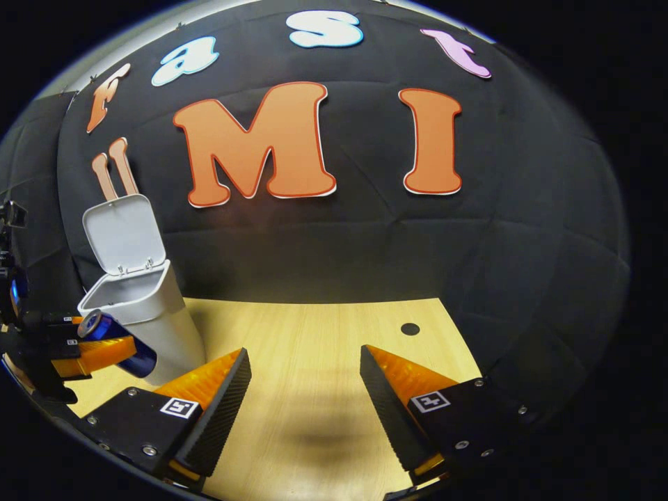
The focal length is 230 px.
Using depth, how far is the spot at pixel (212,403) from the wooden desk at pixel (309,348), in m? They're about 0.472 metres apart.
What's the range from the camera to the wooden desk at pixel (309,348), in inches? The camera is 19.6 inches from the wooden desk at pixel (309,348).
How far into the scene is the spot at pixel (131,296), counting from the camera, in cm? Its depth is about 39.0 centimetres.
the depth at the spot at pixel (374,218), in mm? 506 millimetres, roughly.
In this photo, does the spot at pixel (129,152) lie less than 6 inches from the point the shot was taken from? No.
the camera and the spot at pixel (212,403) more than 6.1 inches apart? No.
